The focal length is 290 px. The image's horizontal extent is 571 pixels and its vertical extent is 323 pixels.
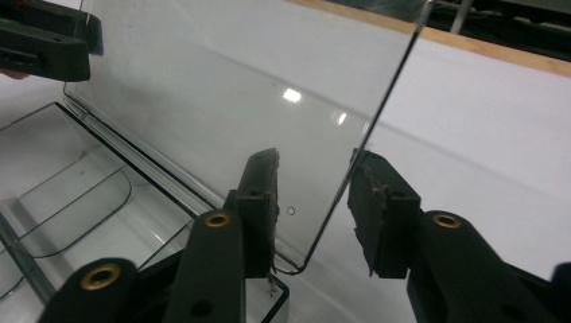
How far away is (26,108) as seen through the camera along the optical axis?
249mm

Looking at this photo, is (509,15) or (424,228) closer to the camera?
(424,228)

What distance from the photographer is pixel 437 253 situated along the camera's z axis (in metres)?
0.062

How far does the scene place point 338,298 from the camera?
0.464 feet

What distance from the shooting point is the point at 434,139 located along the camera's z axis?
20.9 centimetres

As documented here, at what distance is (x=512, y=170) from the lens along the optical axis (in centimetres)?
18.9

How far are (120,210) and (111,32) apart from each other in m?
0.107

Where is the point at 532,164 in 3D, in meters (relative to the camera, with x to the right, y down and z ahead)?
(0.163, 0.002, 0.191)

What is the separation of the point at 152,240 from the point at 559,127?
0.287m

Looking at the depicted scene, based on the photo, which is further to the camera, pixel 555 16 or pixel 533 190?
pixel 555 16

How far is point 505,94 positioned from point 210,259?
27.8 cm

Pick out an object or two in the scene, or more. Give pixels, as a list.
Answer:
- lid (222,86)

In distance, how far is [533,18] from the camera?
162.6 cm

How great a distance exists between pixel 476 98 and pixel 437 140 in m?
0.066

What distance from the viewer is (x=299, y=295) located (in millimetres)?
143

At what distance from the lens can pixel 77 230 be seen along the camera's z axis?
0.548ft

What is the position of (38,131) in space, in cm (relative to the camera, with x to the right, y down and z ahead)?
(-19.3, -2.3, 22.7)

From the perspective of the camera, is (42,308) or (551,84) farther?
(551,84)
